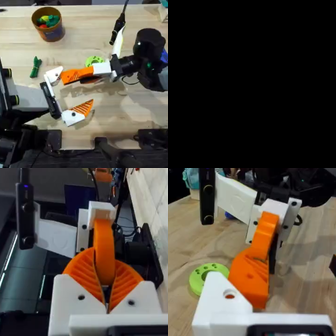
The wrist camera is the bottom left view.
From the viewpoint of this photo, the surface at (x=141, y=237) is 19.9 inches away.
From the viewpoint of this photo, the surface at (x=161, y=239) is 15.5 inches away.
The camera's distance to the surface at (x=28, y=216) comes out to 13.0 inches.
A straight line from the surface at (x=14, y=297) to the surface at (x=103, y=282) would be 111.9 inches long.
